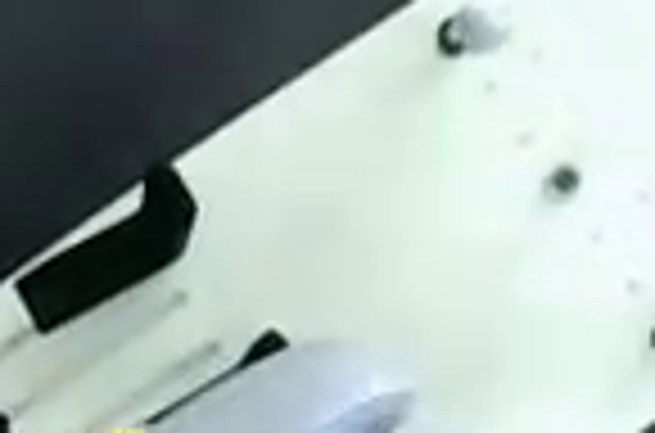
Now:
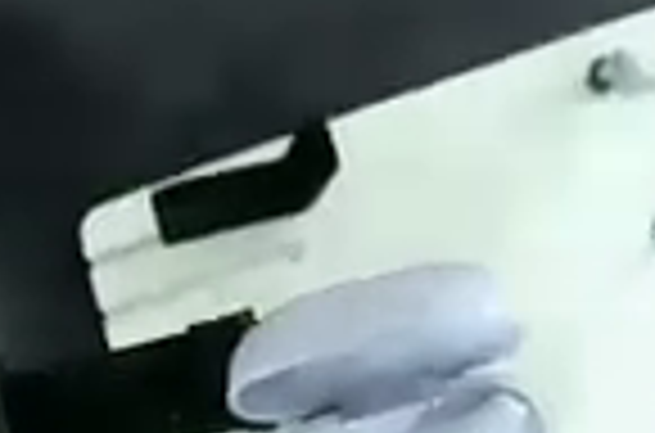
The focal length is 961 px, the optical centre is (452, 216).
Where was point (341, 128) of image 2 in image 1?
[189, 165]
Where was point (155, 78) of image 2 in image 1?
out of view
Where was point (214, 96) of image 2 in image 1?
[63, 159]
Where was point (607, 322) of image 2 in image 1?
[522, 294]
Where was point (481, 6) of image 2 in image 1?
out of view
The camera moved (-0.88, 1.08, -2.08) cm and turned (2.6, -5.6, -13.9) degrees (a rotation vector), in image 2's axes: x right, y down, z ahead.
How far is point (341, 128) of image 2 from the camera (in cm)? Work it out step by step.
Match in image 1: (189, 165)
Lens distortion: too large to triangulate
Estimated depth ≈ 34.2 cm
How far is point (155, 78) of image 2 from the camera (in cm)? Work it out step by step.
Match in image 1: out of view, so can't triangulate
Estimated depth ≈ 35.8 cm
